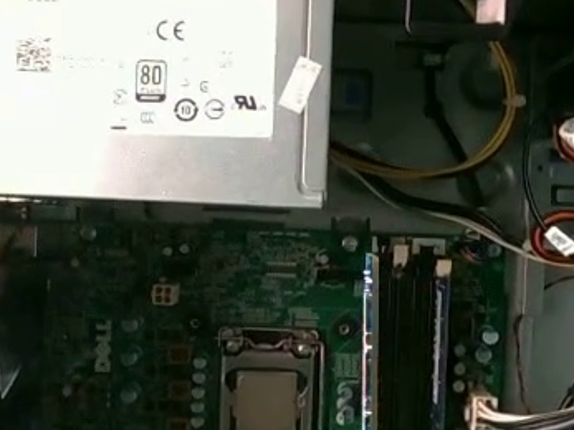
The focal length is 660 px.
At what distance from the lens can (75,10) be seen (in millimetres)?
193

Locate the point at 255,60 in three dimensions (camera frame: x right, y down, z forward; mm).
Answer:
(-9, -44, 190)

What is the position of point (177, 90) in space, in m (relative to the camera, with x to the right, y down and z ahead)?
(-0.031, -0.036, 0.191)

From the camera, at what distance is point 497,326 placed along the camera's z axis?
323mm

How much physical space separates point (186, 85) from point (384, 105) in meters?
0.169

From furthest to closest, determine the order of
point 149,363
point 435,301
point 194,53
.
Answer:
point 149,363
point 435,301
point 194,53

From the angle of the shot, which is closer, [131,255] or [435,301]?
[435,301]

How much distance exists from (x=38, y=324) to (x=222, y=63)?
0.154 metres

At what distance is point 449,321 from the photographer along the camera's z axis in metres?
0.318

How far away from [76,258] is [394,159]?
167mm

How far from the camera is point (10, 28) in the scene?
19.4cm

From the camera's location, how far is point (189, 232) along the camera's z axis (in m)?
0.335

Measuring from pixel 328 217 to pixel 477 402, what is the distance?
0.384 ft

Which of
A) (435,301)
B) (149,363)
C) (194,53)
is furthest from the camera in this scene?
(149,363)

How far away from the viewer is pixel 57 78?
193 mm

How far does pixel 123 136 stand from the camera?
19.2 cm

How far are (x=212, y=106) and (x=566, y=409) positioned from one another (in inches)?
7.93

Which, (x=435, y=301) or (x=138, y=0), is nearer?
(x=138, y=0)

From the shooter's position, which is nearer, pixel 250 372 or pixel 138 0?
pixel 138 0

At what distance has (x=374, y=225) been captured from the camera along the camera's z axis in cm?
33.6

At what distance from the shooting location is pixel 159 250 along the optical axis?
13.19 inches

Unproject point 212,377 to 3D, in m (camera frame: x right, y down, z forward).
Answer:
(-0.037, 0.082, 0.330)
